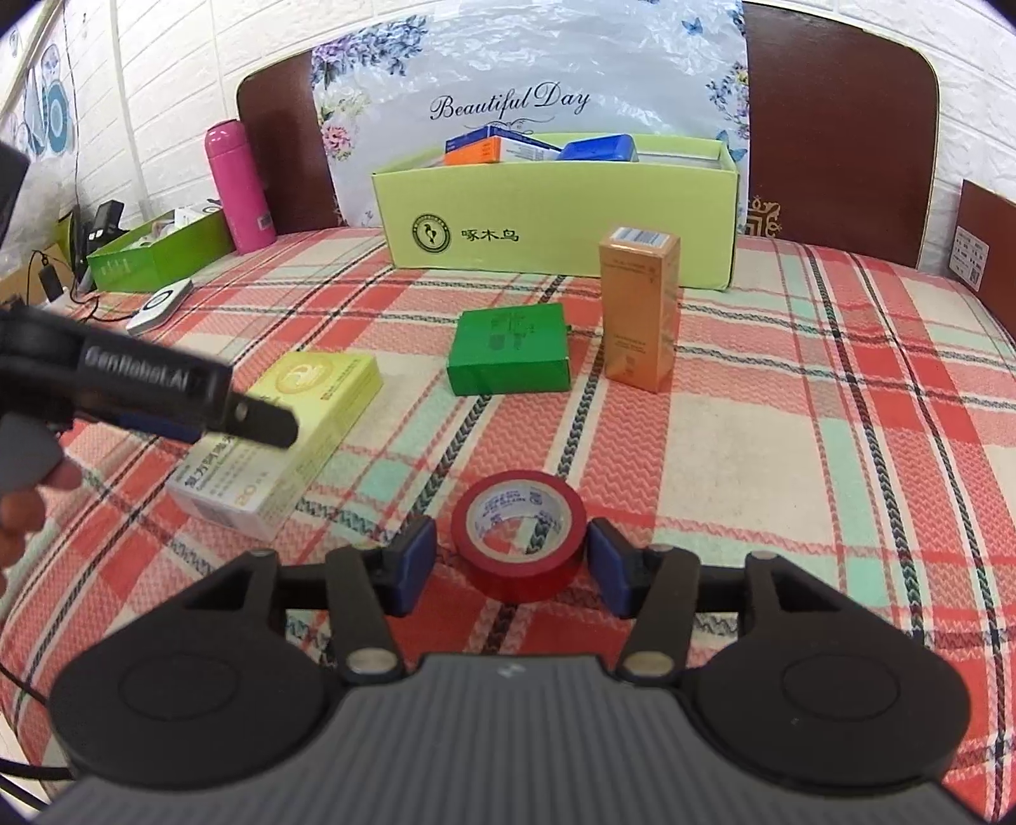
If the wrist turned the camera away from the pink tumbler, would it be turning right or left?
Right.

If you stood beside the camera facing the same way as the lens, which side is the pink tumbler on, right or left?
Left.

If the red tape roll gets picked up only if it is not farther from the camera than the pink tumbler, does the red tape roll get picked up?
Yes.

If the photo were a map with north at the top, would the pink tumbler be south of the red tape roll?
No.

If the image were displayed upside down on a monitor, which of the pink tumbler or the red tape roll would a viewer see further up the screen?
The red tape roll.

